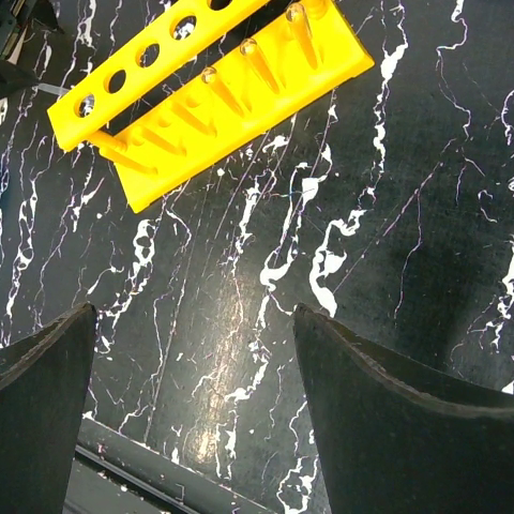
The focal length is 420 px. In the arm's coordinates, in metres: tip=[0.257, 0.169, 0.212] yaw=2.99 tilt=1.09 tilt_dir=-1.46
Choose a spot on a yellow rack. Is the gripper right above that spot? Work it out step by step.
Yellow rack: at (307, 53)
Going straight down, the gripper lands at: (317, 321)
Gap right in the picture: about 0.014 m (measured parallel to the ground, though from here the point appears left of the landing spot)
Gap up in the picture: about 0.190 m
Picture right, in the arm's axes = (cos(yaw), sin(yaw)) = (cos(2.99), sin(2.99)) = (-0.989, 0.151)
Picture up, in the arm's axes = (-sin(yaw), cos(yaw)) = (-0.151, -0.989)
Move = gap right * picture right + gap up * picture up = 0.014 * (-0.989, 0.151) + 0.190 * (-0.151, -0.989) = (-0.043, -0.186) m
Goal = tip + move = (0.257, 0.169) + (-0.043, -0.186) = (0.214, -0.017) m
Length of the move = sqrt((-0.043)^2 + (-0.186)^2) = 0.191 m
Lined up (within 0.02 m)? 0.191 >= 0.02, so no
